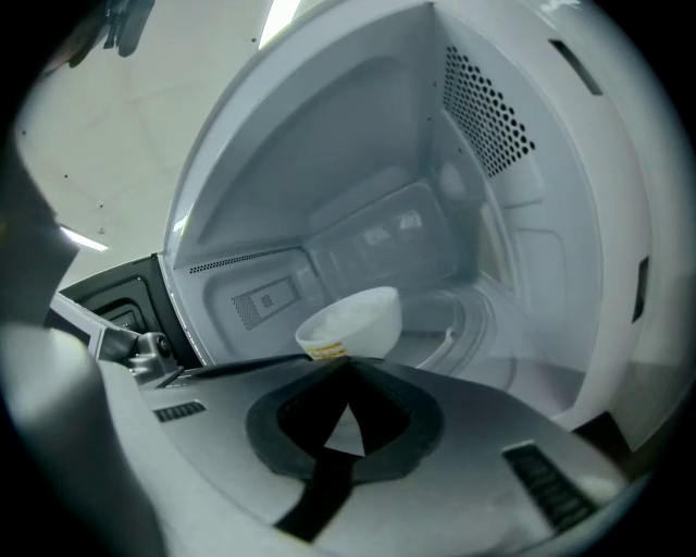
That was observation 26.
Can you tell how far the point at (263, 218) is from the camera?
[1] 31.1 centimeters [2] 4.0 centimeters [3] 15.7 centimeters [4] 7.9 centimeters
3

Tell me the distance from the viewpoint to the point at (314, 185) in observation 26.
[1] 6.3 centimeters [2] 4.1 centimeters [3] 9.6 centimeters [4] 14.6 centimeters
4

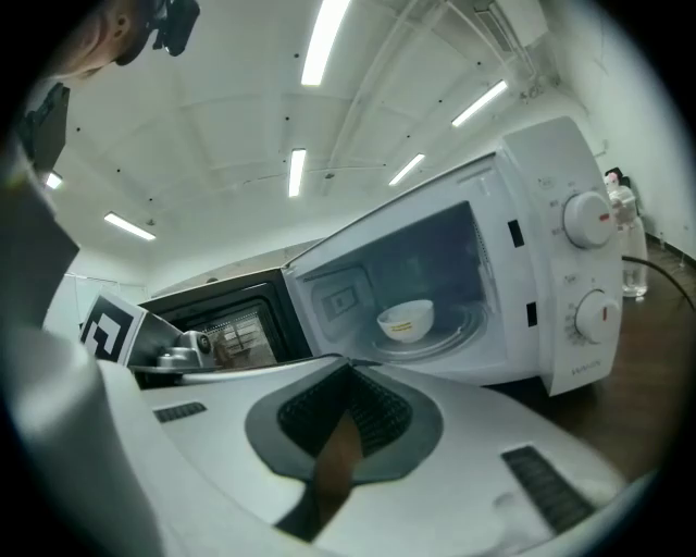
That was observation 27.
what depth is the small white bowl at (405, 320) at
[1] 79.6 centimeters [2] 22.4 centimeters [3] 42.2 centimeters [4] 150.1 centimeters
2

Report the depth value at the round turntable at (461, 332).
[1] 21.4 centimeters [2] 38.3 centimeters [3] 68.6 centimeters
1

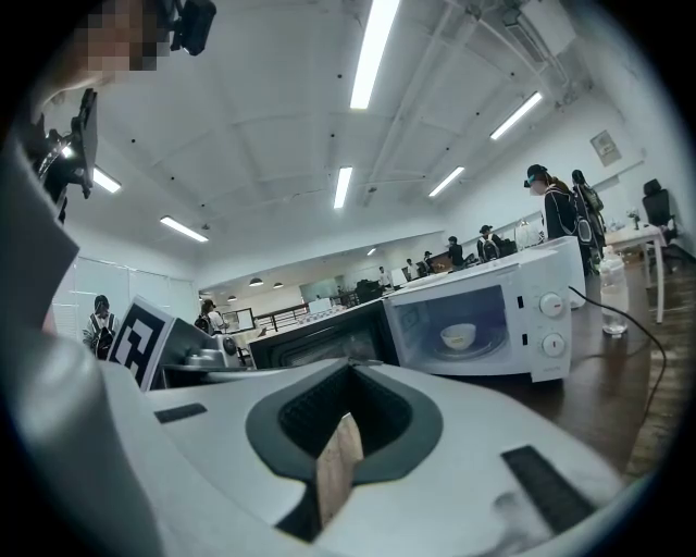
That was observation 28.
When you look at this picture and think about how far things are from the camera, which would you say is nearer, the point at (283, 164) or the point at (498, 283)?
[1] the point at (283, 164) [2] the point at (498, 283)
2

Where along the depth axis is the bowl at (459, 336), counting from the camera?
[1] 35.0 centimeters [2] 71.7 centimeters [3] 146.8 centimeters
1

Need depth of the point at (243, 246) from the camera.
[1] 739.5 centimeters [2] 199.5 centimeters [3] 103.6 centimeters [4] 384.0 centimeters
4

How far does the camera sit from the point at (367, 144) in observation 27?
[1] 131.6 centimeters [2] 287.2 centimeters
2

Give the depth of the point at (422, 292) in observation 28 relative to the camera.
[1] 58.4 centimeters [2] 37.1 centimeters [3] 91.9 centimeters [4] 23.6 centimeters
2

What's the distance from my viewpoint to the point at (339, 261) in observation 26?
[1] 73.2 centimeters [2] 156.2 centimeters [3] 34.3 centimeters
3

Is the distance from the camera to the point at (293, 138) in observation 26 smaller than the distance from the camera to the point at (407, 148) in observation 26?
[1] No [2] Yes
2

